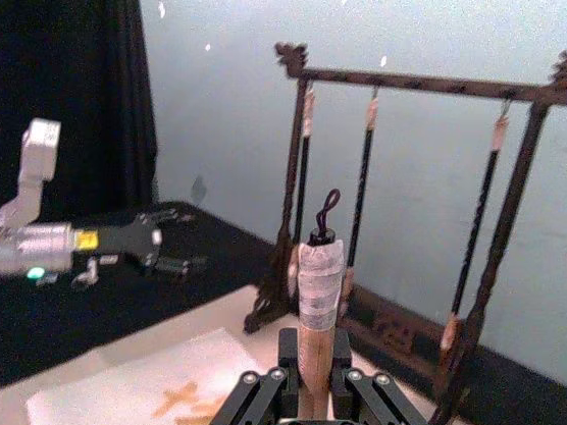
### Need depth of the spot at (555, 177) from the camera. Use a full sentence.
The spot at (555, 177) sits 17.6 in from the camera.

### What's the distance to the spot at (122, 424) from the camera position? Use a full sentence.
The z-distance from the camera to the spot at (122, 424) is 15.7 in.

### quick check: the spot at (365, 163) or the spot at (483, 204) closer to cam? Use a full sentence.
Checking the spot at (365, 163) against the spot at (483, 204), the one with less depth is the spot at (483, 204).

